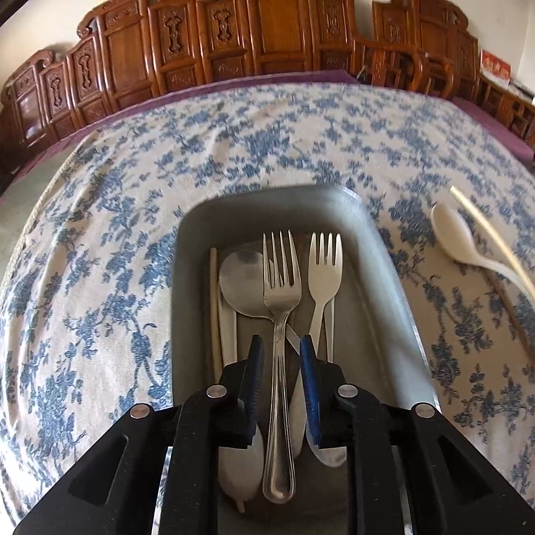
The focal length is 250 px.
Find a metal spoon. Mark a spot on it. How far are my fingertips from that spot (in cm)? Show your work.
Where the fingertips would meet: pixel (281, 346), depth ≈ 13.1 cm
Metal spoon: pixel (240, 273), depth ≈ 17.4 cm
Forward = object depth − fingertip depth = 17.4 − 13.1 = 4.3 cm
Right of the fingertips ≈ -2.9 cm
Down from the fingertips ≈ -3.9 cm
Straight-line distance = √(forward² + right² + down²) = √(4.3² + (-2.9)² + (-3.9)²) = 6.5 cm
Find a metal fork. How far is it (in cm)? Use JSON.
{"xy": [281, 292], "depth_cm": 17.0}
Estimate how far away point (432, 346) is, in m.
0.16
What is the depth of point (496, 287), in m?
0.18
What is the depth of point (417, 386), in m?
0.11
